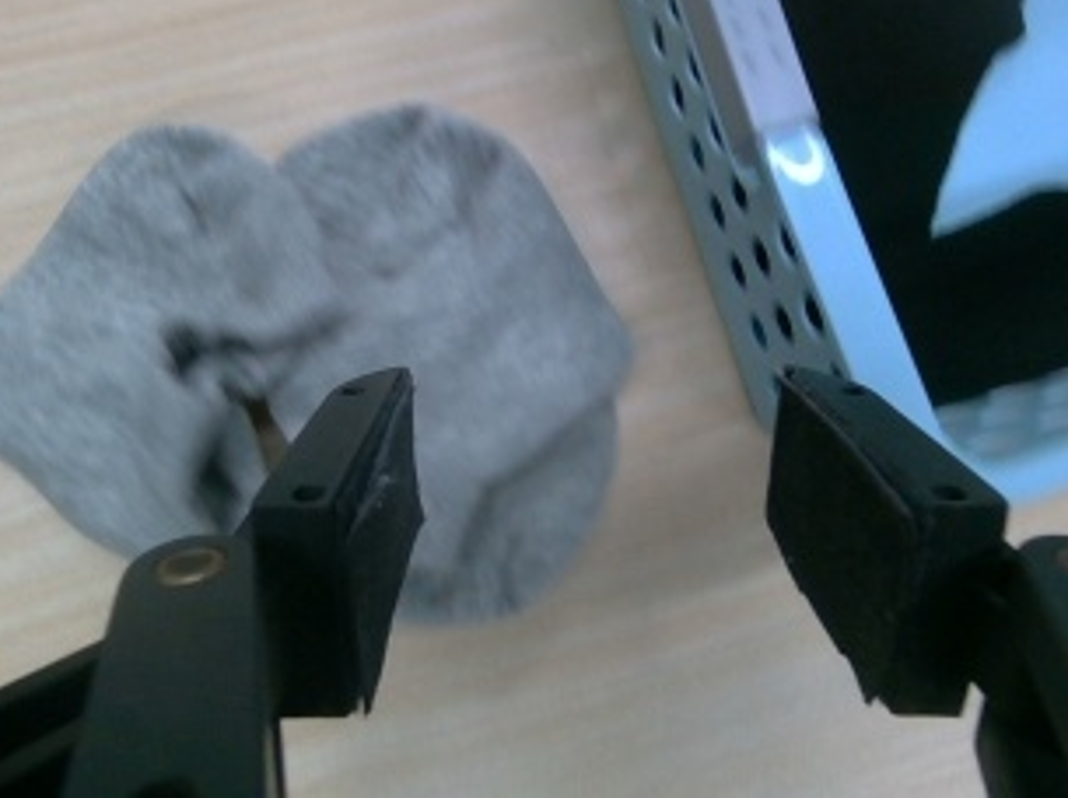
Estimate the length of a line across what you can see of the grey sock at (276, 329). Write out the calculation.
Real span ≈ 14.8 cm
Endpoints: (20, 272), (615, 405)
Span in the image = √((615 - 20)² + (405 - 272)²) = 610 px
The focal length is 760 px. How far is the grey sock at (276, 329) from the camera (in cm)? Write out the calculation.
Depth = focal length · real span / span in the image = 760 · 14.8 / 610 = 18.4 cm
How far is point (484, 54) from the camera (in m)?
0.200
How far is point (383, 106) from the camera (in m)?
0.196
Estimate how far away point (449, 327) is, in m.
0.191
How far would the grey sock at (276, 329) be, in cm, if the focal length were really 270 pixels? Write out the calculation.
Depth = focal length · real span / span in the image = 270 · 14.8 / 610 = 6.6 cm
